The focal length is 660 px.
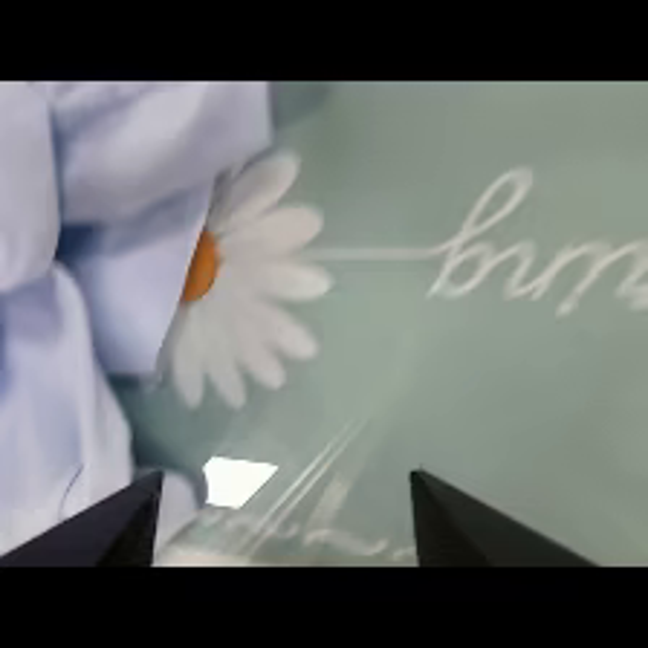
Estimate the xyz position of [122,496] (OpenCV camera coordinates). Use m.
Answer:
(-0.041, 0.035, 0.172)

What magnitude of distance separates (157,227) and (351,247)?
6.9cm

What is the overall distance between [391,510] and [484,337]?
0.253 ft

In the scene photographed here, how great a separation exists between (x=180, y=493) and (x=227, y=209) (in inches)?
4.68

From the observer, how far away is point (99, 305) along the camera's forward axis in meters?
0.253

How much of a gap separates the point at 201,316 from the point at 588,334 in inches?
5.31

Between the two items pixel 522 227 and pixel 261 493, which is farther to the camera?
pixel 261 493

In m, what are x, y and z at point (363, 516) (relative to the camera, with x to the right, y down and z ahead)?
(0.031, 0.060, 0.253)

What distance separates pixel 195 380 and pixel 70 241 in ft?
0.234

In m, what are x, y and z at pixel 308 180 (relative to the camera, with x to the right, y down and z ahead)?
(0.009, -0.059, 0.217)

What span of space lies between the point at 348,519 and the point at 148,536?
0.326 ft

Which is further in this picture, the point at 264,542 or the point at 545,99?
the point at 264,542

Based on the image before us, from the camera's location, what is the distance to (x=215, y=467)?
0.907 feet

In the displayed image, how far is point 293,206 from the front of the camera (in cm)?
22.3

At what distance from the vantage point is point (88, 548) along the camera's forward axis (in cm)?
14.0

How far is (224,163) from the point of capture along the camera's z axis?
22.1 cm

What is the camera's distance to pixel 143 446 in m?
0.290

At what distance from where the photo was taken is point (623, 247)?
185 millimetres

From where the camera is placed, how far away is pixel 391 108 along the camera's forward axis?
0.198 meters

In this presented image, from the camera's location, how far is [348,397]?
0.783 ft

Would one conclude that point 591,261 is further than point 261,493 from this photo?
No
